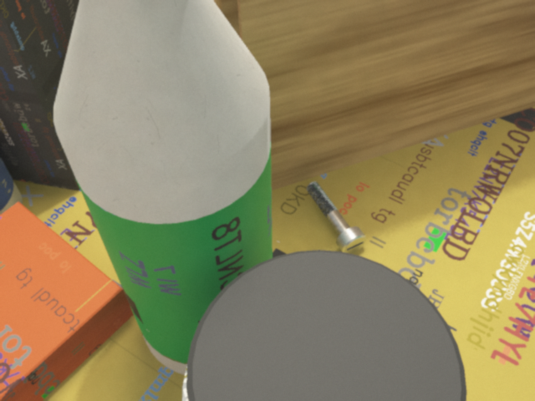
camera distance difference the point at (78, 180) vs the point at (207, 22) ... 3.0cm
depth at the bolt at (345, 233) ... 31.5cm
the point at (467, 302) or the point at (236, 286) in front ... the point at (236, 286)
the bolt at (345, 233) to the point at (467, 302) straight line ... 7.2cm
